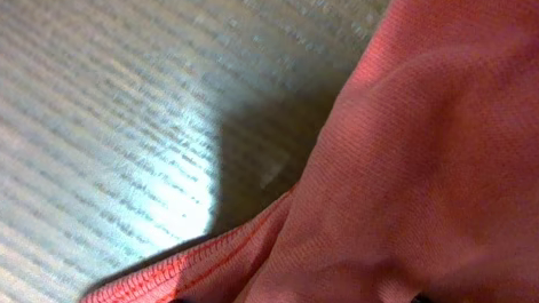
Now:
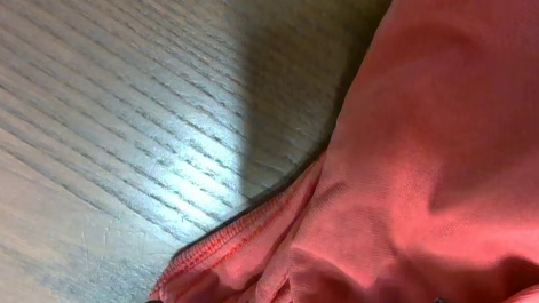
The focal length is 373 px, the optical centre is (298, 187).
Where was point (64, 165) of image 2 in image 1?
[11, 272]
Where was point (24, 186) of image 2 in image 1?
out of view
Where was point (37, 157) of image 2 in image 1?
out of view
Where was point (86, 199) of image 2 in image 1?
out of view
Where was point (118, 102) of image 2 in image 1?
[79, 202]
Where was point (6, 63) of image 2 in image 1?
out of view
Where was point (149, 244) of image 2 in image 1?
out of view
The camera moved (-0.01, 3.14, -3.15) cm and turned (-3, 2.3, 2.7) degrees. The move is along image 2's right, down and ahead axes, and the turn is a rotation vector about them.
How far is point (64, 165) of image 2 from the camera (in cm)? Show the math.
In image 1: (11, 272)
Lens distortion: small
Without the rotation = (11, 272) rotated by (3, -2.3, -2.7) degrees = (-6, 268)
Shift in y = 268 - 165 = 103 px
Pixels from centre = 268 - 187 = 81 px
Depth = (focal length · move down - pixels from centre · move ahead) / shift = (373 · 3.14 - 81 · (-3.15)) / 103 = (1171.22 - (-255.15)) / 103 = 1426.37 / 103 = 13.8 cm
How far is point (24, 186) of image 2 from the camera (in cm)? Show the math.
In image 1: out of view, so can't triangulate
Depth by eye ≈ 14.0 cm
